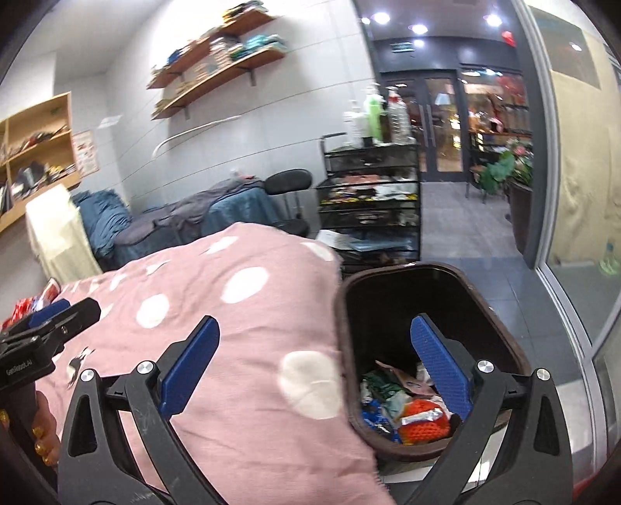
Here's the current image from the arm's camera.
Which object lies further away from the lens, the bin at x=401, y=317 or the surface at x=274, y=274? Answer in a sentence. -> Of the two, the bin at x=401, y=317 and the surface at x=274, y=274, the farther is the bin at x=401, y=317.
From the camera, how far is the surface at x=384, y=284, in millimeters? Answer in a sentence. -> The surface at x=384, y=284 is at a depth of 392 millimeters.
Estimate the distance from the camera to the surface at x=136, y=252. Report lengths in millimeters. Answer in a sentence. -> In this image, the depth of the surface at x=136, y=252 is roughly 1261 millimeters.
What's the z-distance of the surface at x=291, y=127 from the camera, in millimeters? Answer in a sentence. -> The depth of the surface at x=291, y=127 is 1293 millimeters.
